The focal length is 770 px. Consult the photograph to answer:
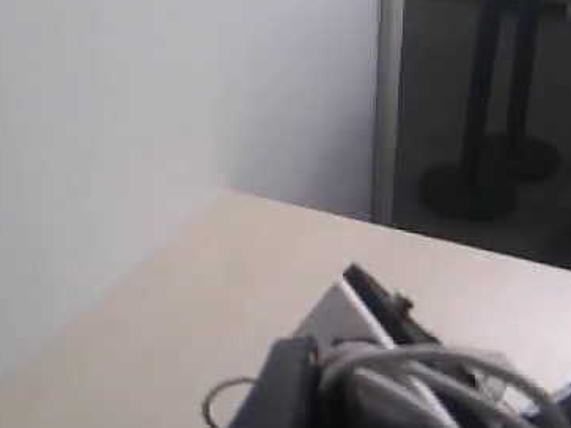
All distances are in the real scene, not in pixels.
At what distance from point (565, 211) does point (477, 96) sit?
1.504ft

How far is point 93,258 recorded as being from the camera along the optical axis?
2.676 ft

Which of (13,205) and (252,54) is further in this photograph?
(252,54)

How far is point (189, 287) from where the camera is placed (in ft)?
2.804

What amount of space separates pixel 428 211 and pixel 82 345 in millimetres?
1747

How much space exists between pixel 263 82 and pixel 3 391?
53.8cm

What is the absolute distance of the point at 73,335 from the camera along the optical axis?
78.8 centimetres

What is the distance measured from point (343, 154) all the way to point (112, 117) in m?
0.705

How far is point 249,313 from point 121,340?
13.0 cm

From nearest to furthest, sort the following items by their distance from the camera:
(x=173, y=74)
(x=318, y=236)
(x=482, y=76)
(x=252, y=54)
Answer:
1. (x=173, y=74)
2. (x=318, y=236)
3. (x=252, y=54)
4. (x=482, y=76)

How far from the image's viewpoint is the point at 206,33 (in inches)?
35.88

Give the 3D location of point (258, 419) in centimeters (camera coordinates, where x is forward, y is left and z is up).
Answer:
(9.1, 0.3, -2.4)

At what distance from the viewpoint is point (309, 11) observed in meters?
1.153

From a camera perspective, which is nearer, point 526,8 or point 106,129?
point 106,129

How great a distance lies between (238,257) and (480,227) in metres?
1.542

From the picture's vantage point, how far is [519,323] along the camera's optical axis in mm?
785

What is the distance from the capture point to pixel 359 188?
1557 mm

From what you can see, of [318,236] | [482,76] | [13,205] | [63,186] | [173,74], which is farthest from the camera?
[482,76]

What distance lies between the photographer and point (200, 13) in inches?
34.97

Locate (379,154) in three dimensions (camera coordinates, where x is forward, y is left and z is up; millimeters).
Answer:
(1606, -197, 123)

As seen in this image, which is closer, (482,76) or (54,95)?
(54,95)

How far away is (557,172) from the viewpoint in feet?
8.526

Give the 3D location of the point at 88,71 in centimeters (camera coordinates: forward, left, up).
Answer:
(74.0, 18.6, 13.5)
